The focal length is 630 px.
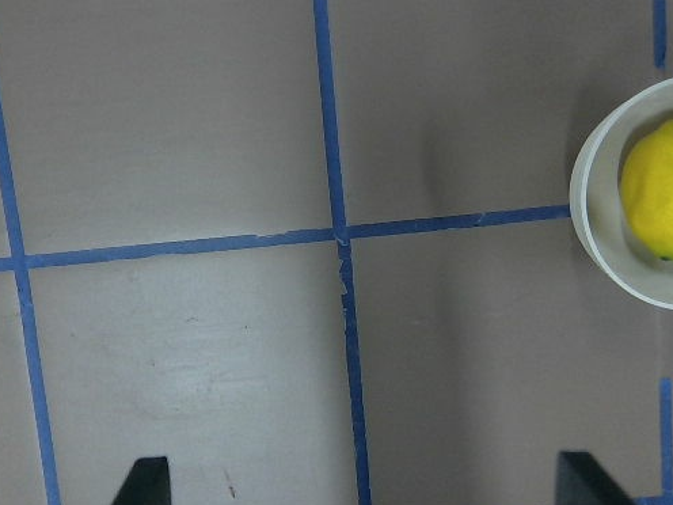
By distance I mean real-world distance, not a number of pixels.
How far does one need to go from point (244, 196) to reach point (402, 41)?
15.9cm

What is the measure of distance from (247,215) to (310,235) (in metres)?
0.048

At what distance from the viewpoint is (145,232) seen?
458mm

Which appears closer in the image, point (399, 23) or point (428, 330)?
point (399, 23)

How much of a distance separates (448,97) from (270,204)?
0.151 m

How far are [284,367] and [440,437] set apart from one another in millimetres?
133

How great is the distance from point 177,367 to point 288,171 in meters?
0.170

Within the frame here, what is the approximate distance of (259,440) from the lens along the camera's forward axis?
1.591ft

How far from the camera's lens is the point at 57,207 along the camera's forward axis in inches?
17.75

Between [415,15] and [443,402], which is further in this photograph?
[443,402]

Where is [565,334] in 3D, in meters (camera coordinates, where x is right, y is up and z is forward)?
(0.174, -0.063, 0.489)

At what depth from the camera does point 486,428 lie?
49.5 centimetres

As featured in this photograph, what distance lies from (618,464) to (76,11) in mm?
531

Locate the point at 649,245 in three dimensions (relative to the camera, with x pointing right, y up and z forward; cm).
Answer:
(21.7, 0.5, 44.6)

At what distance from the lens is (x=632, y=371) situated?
49.7cm

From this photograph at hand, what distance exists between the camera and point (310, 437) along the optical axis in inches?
19.18

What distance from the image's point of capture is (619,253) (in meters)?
0.478

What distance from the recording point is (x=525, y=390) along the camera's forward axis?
0.493 metres

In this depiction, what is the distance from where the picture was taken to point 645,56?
0.464 meters

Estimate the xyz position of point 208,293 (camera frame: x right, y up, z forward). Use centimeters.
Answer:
(-9.6, -3.1, 46.7)

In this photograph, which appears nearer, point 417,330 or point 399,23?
point 399,23
